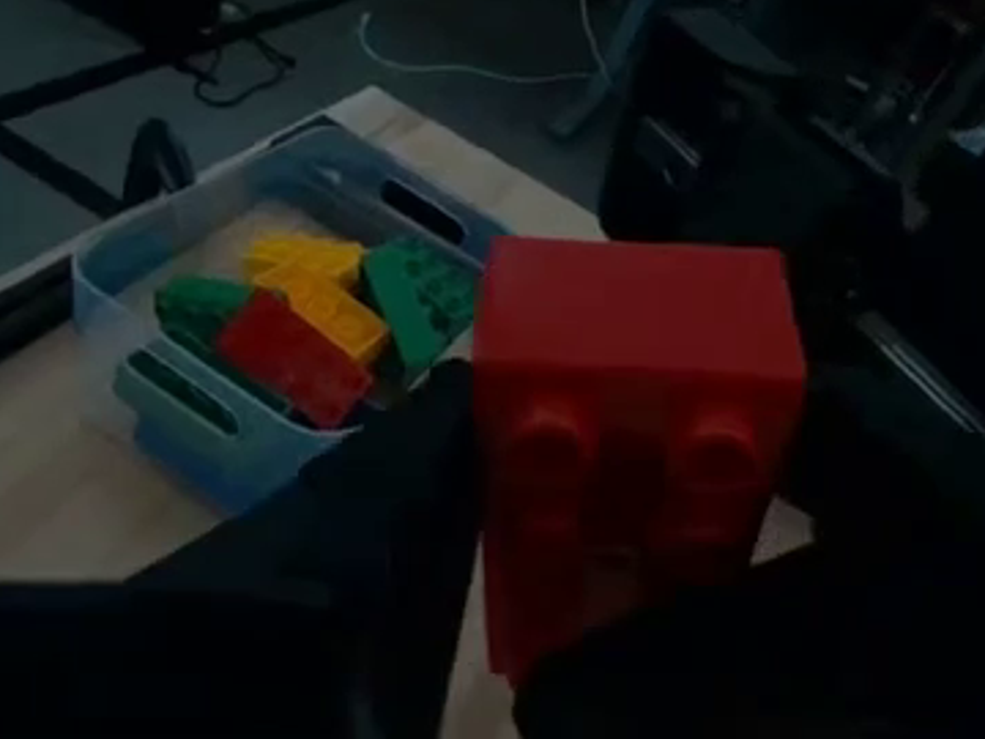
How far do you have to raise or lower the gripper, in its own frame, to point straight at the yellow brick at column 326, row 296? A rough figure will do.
11 centimeters down.
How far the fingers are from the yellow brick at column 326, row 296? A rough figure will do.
35 centimeters.
